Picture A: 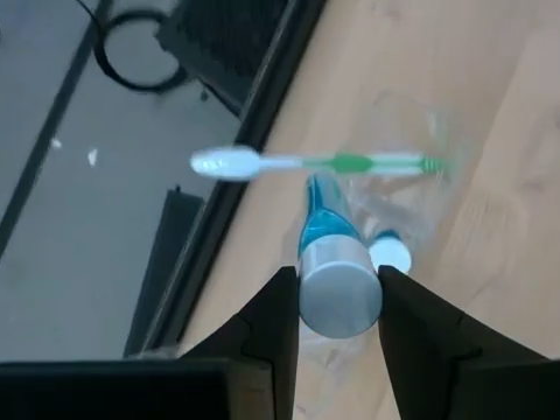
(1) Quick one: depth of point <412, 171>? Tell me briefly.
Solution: Looking through the camera, point <412, 171> is about 27.3 centimeters away.
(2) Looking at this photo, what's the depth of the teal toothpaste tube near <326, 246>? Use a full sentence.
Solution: From where the picture was taken, the teal toothpaste tube near <326, 246> is about 10.1 centimeters away.
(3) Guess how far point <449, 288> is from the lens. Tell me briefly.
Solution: Looking through the camera, point <449, 288> is about 25.6 centimeters away.
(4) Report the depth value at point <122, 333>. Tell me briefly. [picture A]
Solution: The distance from the camera to point <122, 333> is 121.5 centimeters.
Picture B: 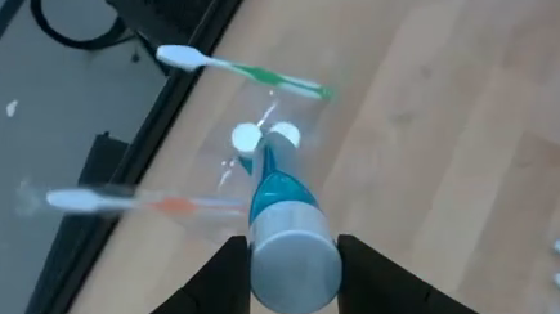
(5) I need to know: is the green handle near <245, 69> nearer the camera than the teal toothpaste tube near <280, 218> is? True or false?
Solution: False.
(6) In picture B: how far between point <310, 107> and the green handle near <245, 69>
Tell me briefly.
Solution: Point <310, 107> and the green handle near <245, 69> are 11.1 centimeters apart.
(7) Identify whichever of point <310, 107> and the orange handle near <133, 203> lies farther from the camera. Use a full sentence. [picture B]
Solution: Out of point <310, 107> and the orange handle near <133, 203>, the one further from the camera is point <310, 107>.
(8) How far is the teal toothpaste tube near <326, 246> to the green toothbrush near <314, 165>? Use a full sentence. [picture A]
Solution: From the teal toothpaste tube near <326, 246> to the green toothbrush near <314, 165> it is 9.4 centimeters.
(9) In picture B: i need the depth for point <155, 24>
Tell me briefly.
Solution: Along the camera's viewing axis, point <155, 24> is 74.9 centimeters out.
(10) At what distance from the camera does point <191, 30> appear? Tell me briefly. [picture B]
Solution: Measured from the camera, point <191, 30> is 73.4 centimeters away.
